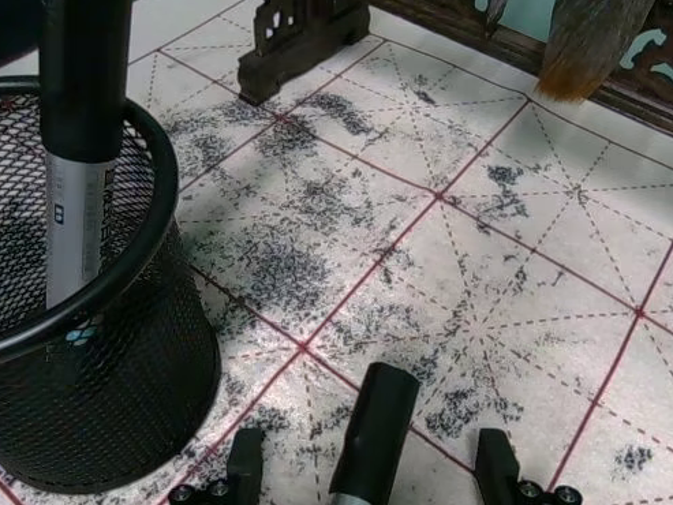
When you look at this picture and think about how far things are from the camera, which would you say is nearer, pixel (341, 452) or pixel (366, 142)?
pixel (341, 452)
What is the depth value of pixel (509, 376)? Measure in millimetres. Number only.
197
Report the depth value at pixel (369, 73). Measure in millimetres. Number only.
311
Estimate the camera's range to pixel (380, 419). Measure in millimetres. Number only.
168
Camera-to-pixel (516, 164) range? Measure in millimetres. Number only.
267
